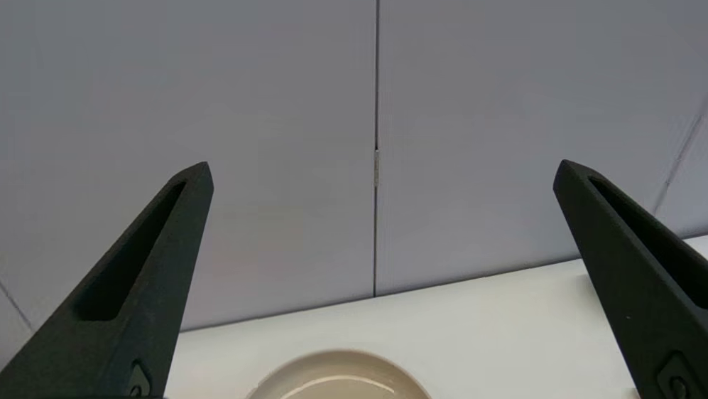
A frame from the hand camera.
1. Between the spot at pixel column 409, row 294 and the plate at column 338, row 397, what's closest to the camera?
The plate at column 338, row 397 is the nearer one.
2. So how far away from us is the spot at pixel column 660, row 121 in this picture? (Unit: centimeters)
That's 51.9 centimeters.
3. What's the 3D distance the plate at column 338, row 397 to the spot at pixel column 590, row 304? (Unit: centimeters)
roughly 35.0 centimeters
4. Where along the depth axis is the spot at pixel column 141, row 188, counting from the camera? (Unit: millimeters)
The spot at pixel column 141, row 188 sits about 432 millimeters away.
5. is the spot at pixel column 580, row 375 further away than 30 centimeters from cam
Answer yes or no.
yes
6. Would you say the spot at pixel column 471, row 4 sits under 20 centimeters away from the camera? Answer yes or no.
no
